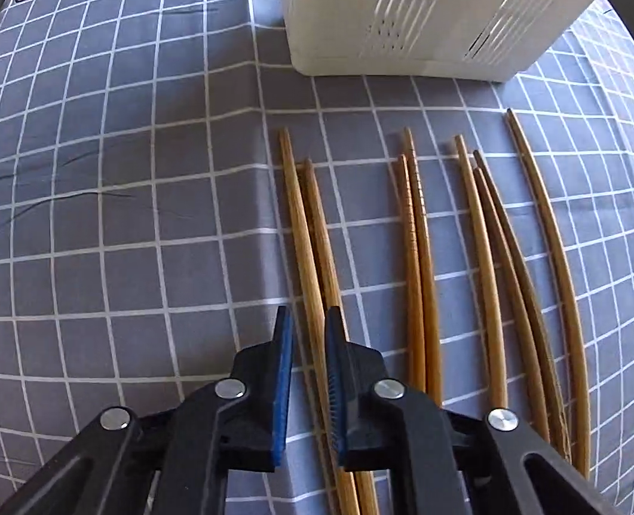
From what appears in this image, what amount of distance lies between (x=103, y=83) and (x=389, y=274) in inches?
6.53

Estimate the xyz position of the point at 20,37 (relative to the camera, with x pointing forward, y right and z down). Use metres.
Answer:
(0.145, -0.192, -0.137)

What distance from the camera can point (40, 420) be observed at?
0.385 feet

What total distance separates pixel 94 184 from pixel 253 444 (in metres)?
0.13

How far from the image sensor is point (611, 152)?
0.18m

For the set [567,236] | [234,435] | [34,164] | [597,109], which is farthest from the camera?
[597,109]

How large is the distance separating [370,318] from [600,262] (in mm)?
147

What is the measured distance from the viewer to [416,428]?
0.07 metres

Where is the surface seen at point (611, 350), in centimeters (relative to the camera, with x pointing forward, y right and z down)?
(15.9, 17.2, 5.8)

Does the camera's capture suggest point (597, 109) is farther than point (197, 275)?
Yes

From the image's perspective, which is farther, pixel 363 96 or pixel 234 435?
pixel 363 96

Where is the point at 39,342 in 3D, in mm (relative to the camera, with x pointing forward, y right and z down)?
(124, -120, 40)

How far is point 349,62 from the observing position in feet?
0.50

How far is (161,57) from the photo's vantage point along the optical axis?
0.504ft

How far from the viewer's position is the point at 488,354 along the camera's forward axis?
0.15 meters

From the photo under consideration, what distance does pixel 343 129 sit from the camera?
0.16 m

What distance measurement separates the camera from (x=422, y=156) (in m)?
0.16

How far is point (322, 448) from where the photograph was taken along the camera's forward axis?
133 millimetres

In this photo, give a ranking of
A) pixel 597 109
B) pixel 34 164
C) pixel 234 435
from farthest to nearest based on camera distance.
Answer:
1. pixel 597 109
2. pixel 34 164
3. pixel 234 435

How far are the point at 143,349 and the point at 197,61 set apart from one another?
0.14 m

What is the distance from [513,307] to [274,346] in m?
0.12

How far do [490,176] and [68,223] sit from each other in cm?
19.7

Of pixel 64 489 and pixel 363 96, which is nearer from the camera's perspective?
pixel 64 489
